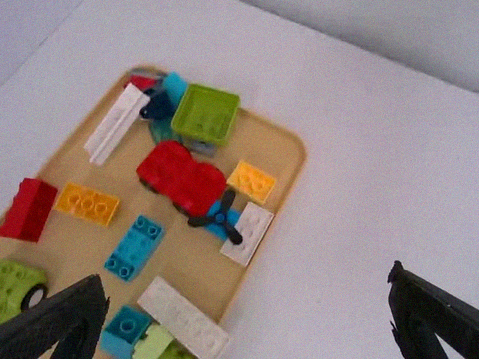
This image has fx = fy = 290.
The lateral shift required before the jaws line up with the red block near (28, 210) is 22.8 centimeters left.
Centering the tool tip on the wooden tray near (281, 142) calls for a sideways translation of 4.3 centimeters right.
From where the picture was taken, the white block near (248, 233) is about 31.7 centimeters away.
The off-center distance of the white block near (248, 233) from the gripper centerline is 0.2 centimeters right.
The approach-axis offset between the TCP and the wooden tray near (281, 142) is 28.1 centimeters.
